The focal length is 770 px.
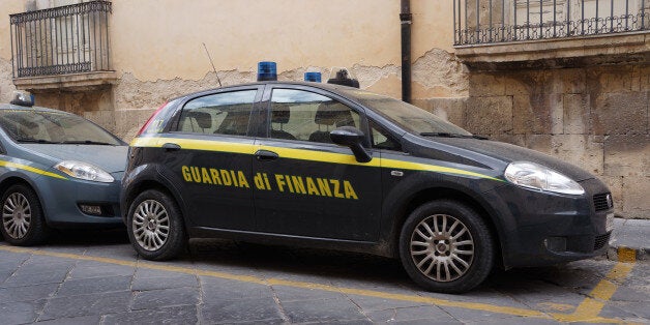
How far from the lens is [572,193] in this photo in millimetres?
5266

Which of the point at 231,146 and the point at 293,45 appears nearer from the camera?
the point at 231,146

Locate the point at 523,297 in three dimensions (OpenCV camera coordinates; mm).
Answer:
(1375, 937, 5332)

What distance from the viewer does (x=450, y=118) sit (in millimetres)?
9805

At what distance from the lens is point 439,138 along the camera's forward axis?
5.75 meters

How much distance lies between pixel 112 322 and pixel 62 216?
3.02 m

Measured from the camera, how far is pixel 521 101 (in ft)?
30.6

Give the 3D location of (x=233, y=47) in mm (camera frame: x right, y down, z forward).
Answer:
(-1387, -1747, 11633)

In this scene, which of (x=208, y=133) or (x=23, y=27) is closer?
(x=208, y=133)

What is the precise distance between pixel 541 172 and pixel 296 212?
72.7 inches

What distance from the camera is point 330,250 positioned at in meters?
7.12

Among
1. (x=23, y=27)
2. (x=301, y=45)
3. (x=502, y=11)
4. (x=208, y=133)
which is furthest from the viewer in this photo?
(x=23, y=27)

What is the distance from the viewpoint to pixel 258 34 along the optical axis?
449 inches

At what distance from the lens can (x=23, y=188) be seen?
758 cm

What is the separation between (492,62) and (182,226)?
14.7 ft

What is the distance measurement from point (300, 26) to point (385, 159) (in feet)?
19.0

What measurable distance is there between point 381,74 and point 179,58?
11.7 feet

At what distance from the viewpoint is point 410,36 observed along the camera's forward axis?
33.1ft

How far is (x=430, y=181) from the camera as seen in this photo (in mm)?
5387

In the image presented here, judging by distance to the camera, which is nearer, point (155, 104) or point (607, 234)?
point (607, 234)

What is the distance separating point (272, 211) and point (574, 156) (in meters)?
4.53

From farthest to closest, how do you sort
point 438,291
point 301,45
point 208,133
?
point 301,45 > point 208,133 > point 438,291

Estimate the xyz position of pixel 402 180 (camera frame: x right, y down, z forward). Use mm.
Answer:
(552, 130, 5500)
